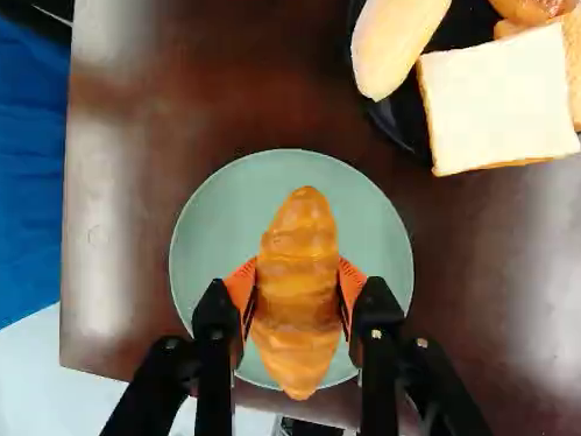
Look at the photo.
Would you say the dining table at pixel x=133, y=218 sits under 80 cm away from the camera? Yes
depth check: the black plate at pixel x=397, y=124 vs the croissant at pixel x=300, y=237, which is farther The black plate is further.
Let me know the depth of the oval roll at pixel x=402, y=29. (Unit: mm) The oval roll at pixel x=402, y=29 sits about 221 mm away.
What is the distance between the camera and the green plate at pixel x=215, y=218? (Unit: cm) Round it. 31 cm, roughly.
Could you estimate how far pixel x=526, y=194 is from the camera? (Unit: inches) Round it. Maybe 11 in.
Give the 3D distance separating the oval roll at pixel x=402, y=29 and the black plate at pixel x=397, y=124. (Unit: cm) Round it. roughly 8 cm
